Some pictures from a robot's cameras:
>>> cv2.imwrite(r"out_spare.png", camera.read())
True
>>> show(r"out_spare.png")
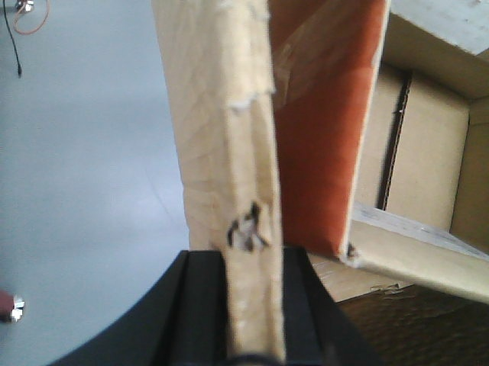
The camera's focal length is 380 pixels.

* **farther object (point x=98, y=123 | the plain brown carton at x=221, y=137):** Point x=98, y=123.
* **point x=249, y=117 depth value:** 91 mm.
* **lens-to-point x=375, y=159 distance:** 329 mm.
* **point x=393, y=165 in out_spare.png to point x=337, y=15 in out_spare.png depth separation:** 173 mm.
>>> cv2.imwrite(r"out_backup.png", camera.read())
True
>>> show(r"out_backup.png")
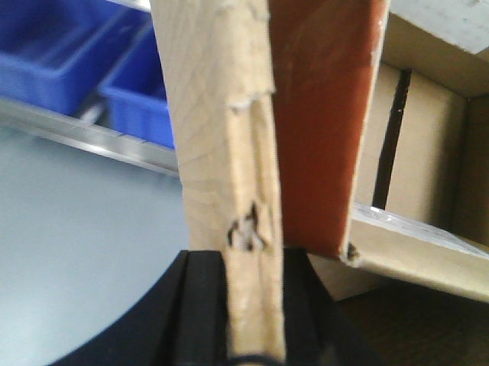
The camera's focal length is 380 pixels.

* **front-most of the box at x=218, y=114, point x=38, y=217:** The box at x=218, y=114.
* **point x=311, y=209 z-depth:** 125 mm.
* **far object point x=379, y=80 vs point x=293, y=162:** Point x=379, y=80.
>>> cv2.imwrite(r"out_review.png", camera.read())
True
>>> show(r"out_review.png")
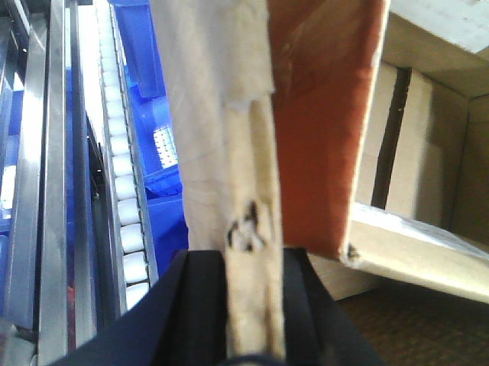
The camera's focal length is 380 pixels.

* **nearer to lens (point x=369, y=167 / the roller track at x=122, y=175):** Point x=369, y=167.
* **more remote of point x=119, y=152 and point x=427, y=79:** Point x=119, y=152.
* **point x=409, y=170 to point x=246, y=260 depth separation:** 281 mm.
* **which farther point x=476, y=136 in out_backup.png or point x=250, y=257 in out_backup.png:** Point x=476, y=136 in out_backup.png.
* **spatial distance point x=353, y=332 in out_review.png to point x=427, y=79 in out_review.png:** 370 mm.
